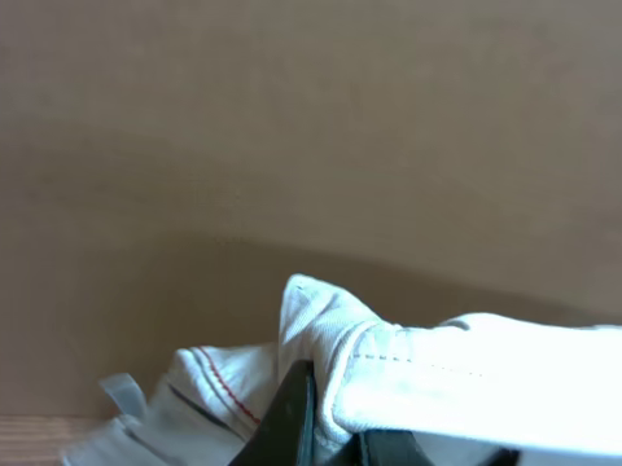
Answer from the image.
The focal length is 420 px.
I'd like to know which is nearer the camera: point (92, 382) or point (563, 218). Point (563, 218).
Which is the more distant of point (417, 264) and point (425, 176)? Point (417, 264).
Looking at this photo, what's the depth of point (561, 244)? Around 31.7 centimetres.
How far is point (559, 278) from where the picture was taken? Around 35.2 centimetres.
